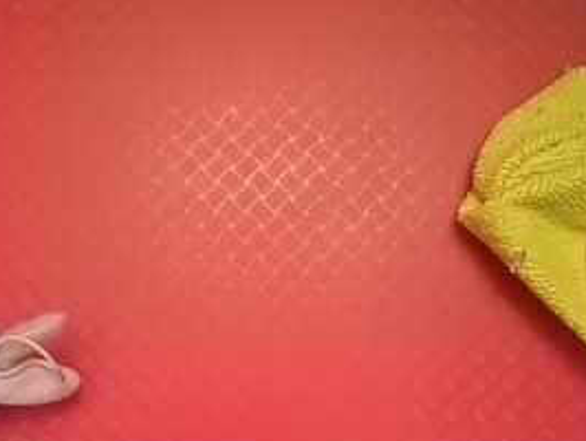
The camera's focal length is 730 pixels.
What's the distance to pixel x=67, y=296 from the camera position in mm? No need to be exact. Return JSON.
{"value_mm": 291}

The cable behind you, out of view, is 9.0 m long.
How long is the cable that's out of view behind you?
The cable behind me is 9.0 m long.

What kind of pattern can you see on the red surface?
A woven, criss-cross diamond pattern

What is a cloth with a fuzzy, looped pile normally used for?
Wiping and cleaning surfaces

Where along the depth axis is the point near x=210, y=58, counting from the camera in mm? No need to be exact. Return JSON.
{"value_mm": 317}

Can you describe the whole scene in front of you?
I'm looking at a red surface with a faint woven pattern that catches the light near the middle. A fuzzy yellow cloth-like item comes in from the right edge, and a pale pinkish object with a thin, light-coloured loop is partly visible at the lower left. The rest of the surface is empty.

